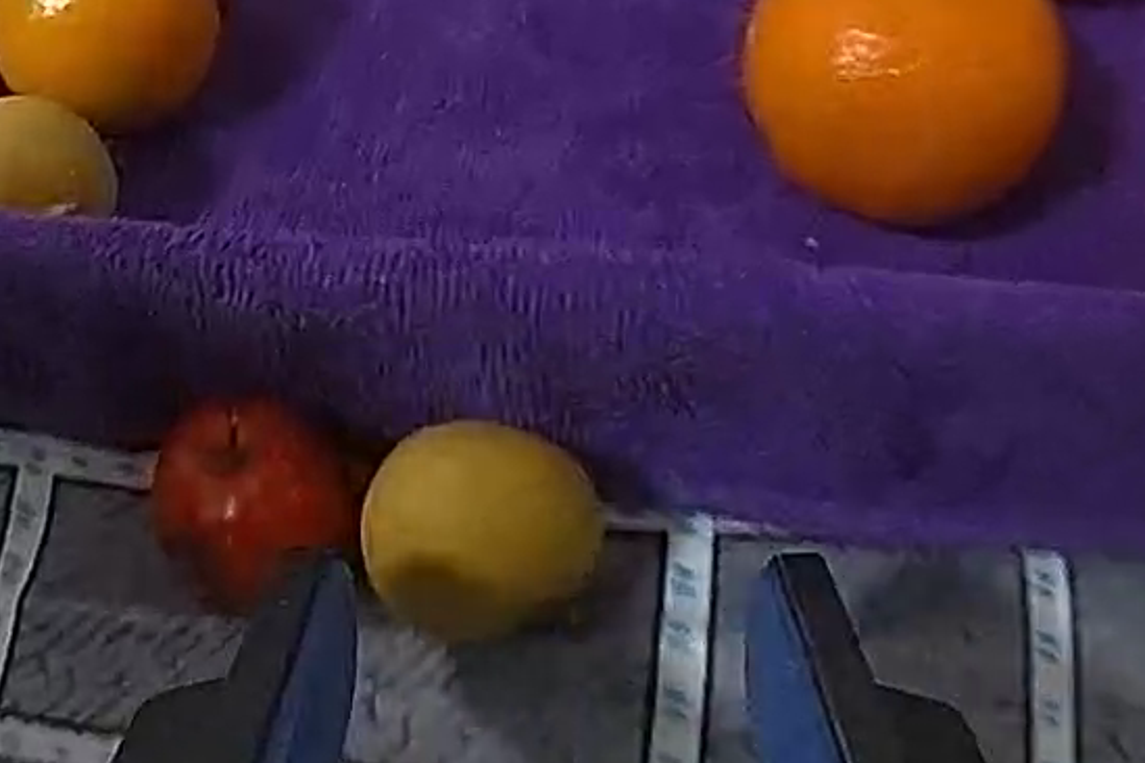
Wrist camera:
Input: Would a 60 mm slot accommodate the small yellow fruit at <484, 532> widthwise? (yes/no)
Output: yes
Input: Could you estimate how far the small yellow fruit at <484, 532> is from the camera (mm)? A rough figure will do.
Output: 132 mm.
